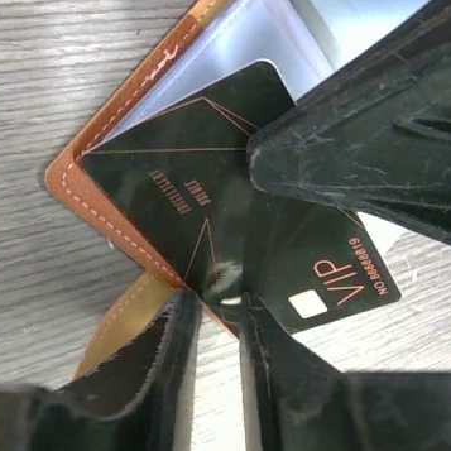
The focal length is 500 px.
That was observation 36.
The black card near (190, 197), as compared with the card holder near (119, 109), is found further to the right in the image.
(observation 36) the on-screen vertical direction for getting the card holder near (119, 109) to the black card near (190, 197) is down
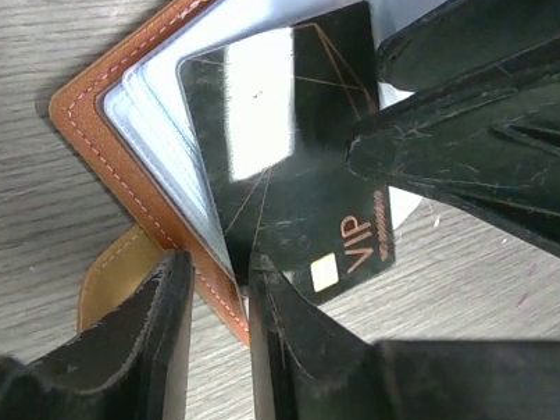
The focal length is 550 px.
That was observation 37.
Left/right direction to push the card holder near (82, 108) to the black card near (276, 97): right.
